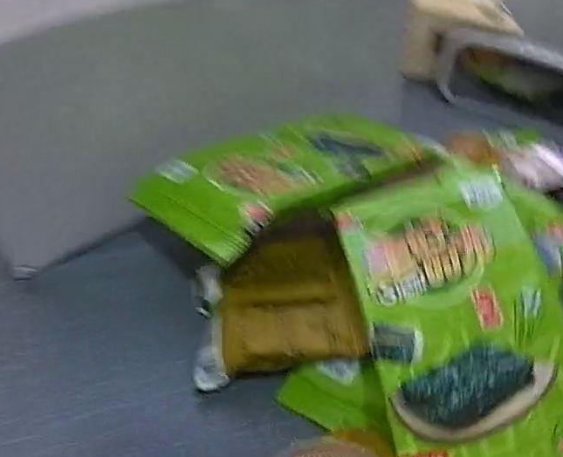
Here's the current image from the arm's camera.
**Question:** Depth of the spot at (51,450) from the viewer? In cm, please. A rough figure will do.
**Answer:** 18cm

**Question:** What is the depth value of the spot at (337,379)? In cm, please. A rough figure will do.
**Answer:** 20cm

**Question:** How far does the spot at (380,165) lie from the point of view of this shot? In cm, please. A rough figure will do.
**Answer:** 26cm

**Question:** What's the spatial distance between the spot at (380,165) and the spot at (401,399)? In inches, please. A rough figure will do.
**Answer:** 5in

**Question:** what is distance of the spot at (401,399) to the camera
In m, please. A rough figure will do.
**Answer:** 0.16m

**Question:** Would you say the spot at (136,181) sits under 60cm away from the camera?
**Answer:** yes

